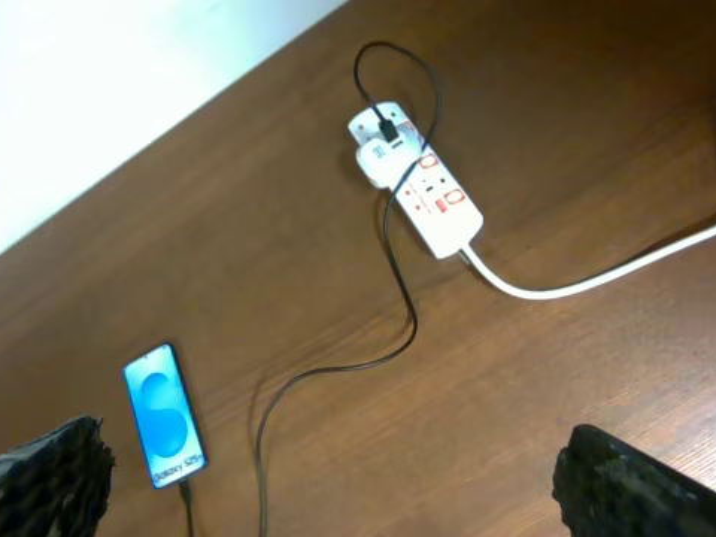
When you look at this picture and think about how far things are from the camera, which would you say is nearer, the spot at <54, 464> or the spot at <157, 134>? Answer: the spot at <54, 464>
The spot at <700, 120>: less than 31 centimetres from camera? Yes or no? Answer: no
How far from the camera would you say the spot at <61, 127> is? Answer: about 60.7 centimetres
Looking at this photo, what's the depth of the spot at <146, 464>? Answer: about 56.3 centimetres
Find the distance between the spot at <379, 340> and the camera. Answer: about 53.7 centimetres
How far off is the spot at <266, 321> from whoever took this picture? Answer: about 57.7 centimetres
